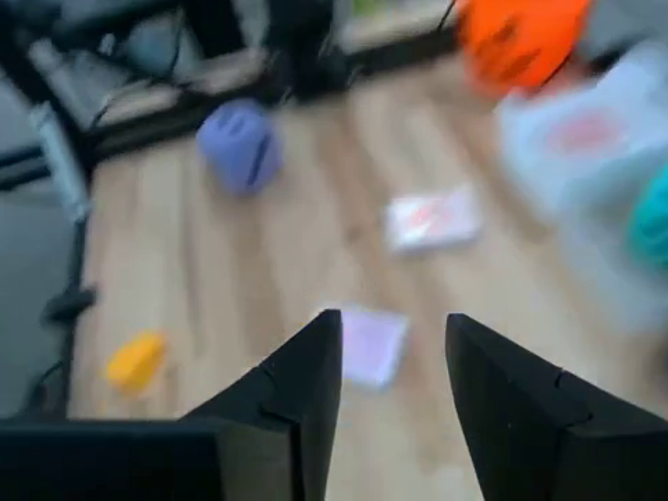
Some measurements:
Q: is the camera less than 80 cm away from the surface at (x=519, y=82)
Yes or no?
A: Yes
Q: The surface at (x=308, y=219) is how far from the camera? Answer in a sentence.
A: In this image, the depth of the surface at (x=308, y=219) is roughly 55.8 cm.
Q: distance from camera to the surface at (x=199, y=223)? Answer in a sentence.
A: From the viewpoint of this photo, the surface at (x=199, y=223) is 58.7 cm away.
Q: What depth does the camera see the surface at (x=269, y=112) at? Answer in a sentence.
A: The depth of the surface at (x=269, y=112) is 70.3 cm.
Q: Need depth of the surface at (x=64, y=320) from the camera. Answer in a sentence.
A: The estimated depth of the surface at (x=64, y=320) from the camera is 53.2 cm.
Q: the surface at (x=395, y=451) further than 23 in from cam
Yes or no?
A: No
